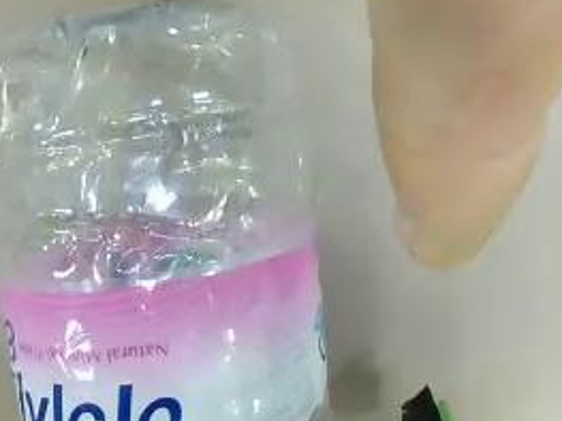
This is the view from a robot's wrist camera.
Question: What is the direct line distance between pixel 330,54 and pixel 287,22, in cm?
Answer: ~1.0 cm

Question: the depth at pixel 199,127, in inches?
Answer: ~4.0 in

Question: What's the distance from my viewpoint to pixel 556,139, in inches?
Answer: ~6.1 in

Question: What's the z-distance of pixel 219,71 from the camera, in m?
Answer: ~0.103 m

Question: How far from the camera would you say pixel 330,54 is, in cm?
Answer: ~14.9 cm

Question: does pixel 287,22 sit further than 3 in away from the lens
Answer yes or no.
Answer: Yes

